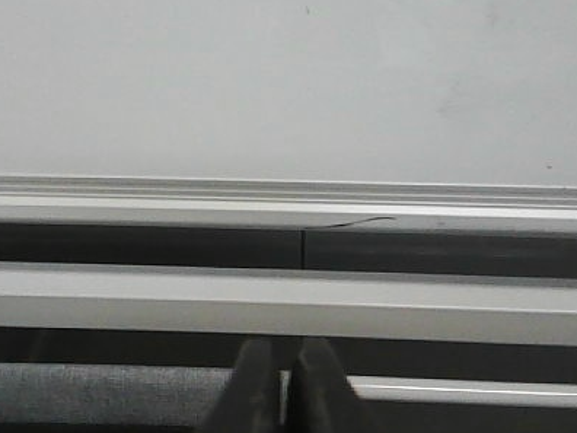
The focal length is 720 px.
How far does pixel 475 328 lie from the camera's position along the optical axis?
271 millimetres

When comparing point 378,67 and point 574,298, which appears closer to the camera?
point 378,67

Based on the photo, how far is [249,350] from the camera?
10.6 cm

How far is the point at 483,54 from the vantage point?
0.207 metres

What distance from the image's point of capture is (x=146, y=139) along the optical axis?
230 mm

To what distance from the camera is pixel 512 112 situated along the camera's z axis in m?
0.217

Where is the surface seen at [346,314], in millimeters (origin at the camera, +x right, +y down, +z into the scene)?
(22, 37, 273)

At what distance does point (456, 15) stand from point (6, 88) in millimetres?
137

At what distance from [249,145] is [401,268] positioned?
7.2cm

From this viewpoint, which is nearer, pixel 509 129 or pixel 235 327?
pixel 509 129

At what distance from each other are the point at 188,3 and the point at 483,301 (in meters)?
0.151

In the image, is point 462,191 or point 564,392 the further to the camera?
point 564,392

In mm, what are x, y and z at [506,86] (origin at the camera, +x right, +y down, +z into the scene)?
(64, -38, 212)

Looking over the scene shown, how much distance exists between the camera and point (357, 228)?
24.6cm

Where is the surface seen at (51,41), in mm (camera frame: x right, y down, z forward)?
(-70, -52, 212)

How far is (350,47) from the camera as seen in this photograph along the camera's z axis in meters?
0.208

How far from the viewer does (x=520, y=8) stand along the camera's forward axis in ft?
0.652

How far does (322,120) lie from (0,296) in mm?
143

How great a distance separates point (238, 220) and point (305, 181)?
2.9cm

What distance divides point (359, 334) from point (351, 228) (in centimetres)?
5.1

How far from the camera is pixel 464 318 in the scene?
0.271m
